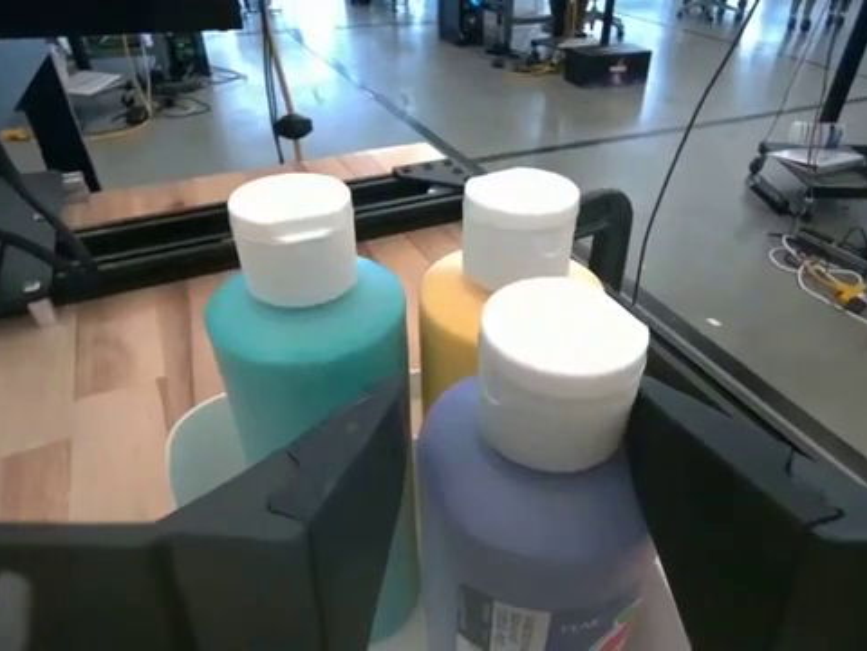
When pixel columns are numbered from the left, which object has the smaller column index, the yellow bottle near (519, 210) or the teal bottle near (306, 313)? the teal bottle
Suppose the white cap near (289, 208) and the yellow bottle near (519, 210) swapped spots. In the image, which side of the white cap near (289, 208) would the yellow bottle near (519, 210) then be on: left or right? left
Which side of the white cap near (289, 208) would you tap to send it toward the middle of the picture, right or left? left
